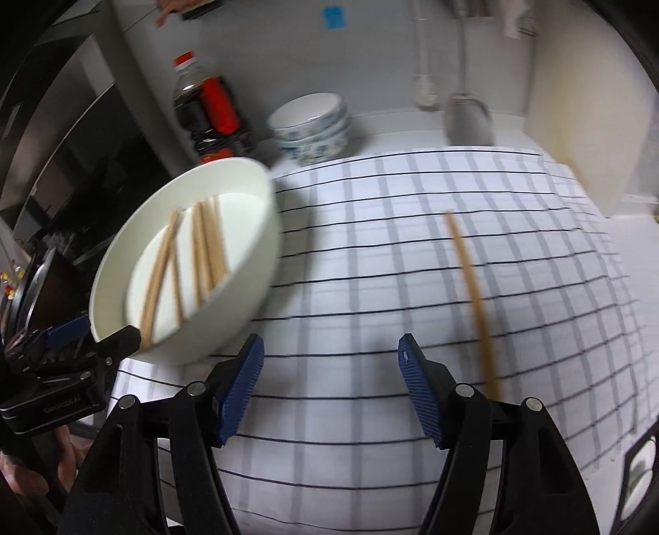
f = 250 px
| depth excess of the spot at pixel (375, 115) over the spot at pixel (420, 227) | 0.113m. |
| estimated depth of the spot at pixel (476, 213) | 0.265m. |
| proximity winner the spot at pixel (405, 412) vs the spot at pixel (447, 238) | The spot at pixel (405, 412). |
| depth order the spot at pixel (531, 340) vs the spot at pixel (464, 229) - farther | The spot at pixel (464, 229). |
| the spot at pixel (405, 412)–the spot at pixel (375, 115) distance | 0.453m. |
